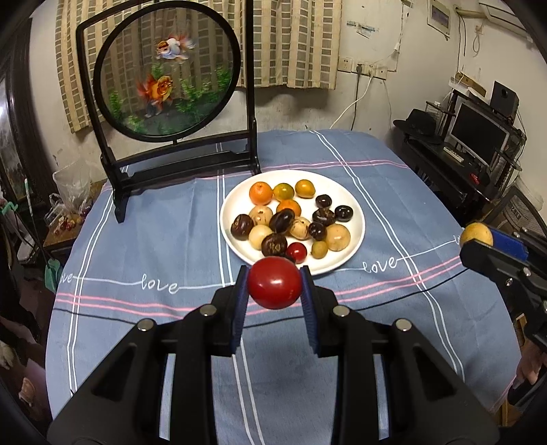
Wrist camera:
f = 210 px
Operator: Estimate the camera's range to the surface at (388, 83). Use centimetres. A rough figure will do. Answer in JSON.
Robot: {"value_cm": 95}
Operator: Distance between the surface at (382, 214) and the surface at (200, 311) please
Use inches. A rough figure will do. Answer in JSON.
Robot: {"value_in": 16}
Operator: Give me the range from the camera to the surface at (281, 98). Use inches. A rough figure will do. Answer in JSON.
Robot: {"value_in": 39}
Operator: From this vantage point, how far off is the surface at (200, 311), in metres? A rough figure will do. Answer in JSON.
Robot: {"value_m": 0.08}
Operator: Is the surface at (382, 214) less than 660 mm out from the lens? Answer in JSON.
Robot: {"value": true}
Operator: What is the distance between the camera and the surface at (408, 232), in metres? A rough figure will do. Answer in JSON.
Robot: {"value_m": 0.36}
